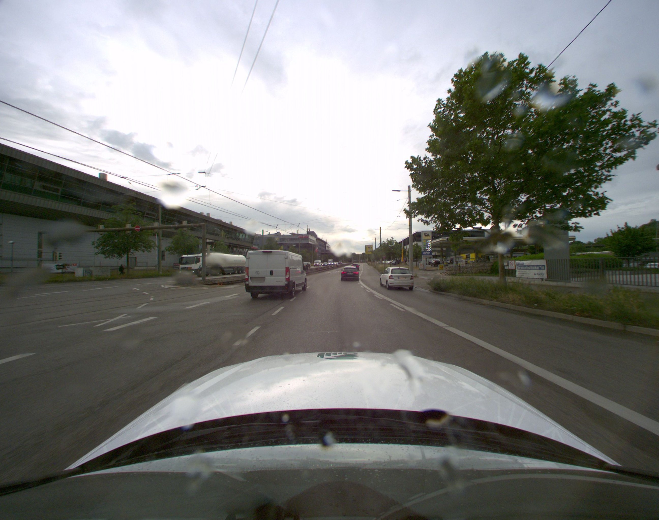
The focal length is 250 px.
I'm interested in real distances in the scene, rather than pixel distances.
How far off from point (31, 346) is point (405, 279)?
14360 mm

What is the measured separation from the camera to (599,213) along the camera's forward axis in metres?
8.67

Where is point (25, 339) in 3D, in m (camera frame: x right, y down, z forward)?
(-6.97, 1.81, 5.57)

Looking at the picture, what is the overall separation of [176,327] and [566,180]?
513 inches

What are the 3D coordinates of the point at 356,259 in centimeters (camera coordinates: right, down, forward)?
(206, 7, 2320)

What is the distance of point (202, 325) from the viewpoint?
6488mm

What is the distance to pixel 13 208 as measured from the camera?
32315 mm

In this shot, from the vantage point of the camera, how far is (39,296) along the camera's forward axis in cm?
1421

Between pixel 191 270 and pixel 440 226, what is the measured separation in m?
31.3

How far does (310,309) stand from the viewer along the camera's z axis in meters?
8.99

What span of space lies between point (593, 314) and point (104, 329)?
1256cm

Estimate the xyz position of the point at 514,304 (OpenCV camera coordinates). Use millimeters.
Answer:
(6536, 1631, 8931)

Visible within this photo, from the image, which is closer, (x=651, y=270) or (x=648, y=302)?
(x=648, y=302)

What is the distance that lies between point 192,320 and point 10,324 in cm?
567

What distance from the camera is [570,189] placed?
9.46 meters

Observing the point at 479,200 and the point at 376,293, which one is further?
the point at 376,293

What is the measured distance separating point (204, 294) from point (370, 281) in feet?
48.8

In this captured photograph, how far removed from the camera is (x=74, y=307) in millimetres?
10601

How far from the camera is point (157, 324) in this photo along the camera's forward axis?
670 centimetres

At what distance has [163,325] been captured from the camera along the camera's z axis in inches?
256

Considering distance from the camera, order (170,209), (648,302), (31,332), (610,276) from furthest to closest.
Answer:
(170,209)
(610,276)
(648,302)
(31,332)

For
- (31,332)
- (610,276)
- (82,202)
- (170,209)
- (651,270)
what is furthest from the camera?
(170,209)

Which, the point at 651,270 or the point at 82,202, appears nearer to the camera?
the point at 651,270
